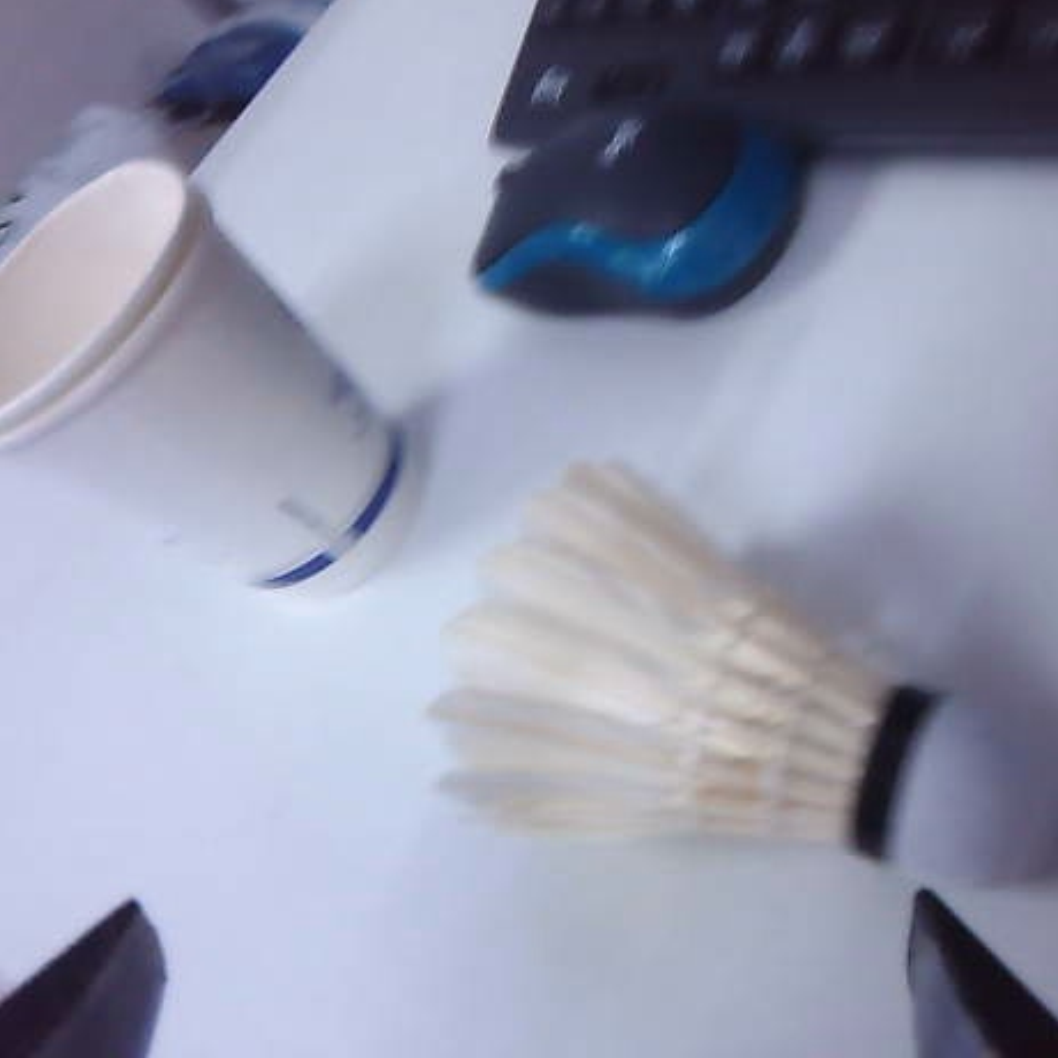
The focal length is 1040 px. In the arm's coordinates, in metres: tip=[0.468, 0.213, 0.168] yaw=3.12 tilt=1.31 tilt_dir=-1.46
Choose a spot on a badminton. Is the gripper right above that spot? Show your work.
Badminton: pixel (693, 691)
Going straight down, the gripper lands: below the image
Offset right in the image ≈ -0.002 m
Offset up in the image ≈ 0.045 m
Image right, in the arm's axes = (cos(yaw), sin(yaw)) = (cos(3.12), sin(3.12)) = (-1.000, 0.022)
Image up, in the arm's axes = (-sin(yaw), cos(yaw)) = (-0.022, -1.000)
Move = offset right · image right + offset up · image up = -0.002 · (-1.000, 0.022) + 0.045 · (-0.022, -1.000) = (0.001, -0.045) m
Goal = tip + move = (0.468, 0.213) + (0.001, -0.045) = (0.469, 0.168) m
Distance to move = √(0.001² + (-0.045)²) = 0.045 m
Lined up (within 0.02 m)? 0.045 ≥ 0.02, so no
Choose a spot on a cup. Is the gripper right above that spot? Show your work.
Cup: pixel (141, 392)
Going straight down, the gripper lands: below the image
Offset right in the image ≈ -0.097 m
Offset up in the image ≈ 0.113 m
Image right, in the arm's axes = (cos(yaw), sin(yaw)) = (cos(3.12), sin(3.12)) = (-1.000, 0.022)
Image up, in the arm's axes = (-sin(yaw), cos(yaw)) = (-0.022, -1.000)
Move = offset right · image right + offset up · image up = -0.097 · (-1.000, 0.022) + 0.113 · (-0.022, -1.000) = (0.095, -0.115) m
Goal = tip + move = (0.468, 0.213) + (0.095, -0.115) = (0.563, 0.098) m
Distance to move = √(0.095² + (-0.115)²) = 0.149 m
Lined up (within 0.02 m)? 0.149 ≥ 0.02, so no
